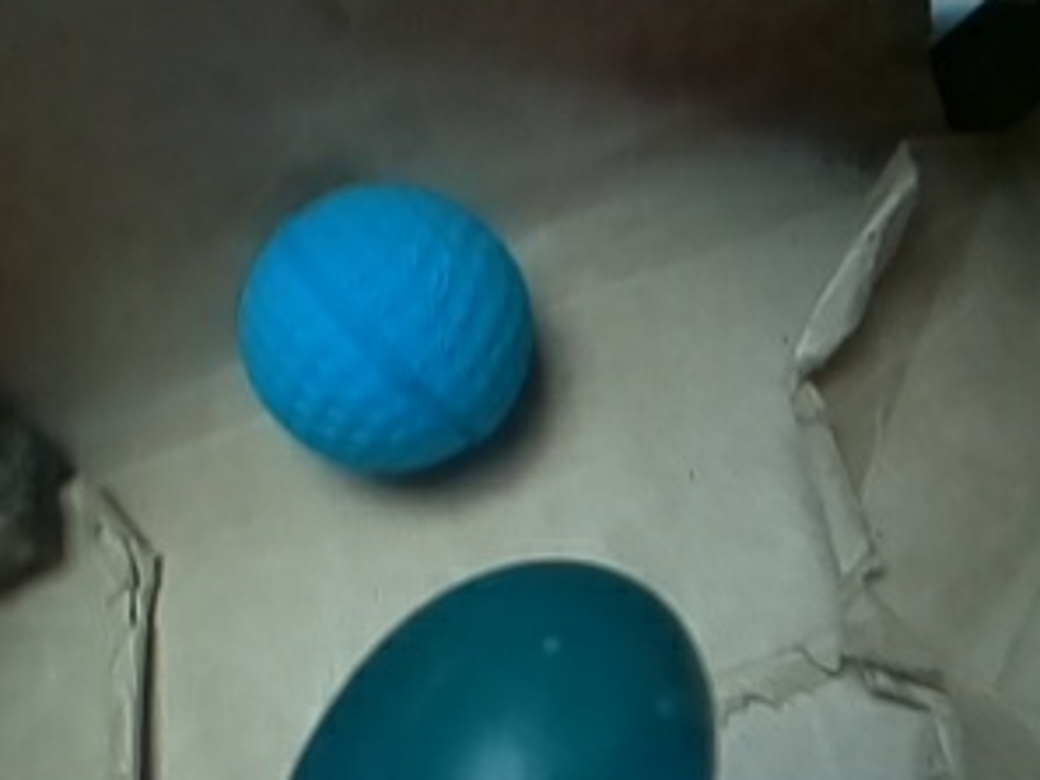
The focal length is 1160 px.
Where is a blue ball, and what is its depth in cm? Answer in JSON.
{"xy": [386, 302], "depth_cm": 15.0}
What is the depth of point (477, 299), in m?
0.152
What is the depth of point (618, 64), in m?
0.168
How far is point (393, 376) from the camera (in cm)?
15.1
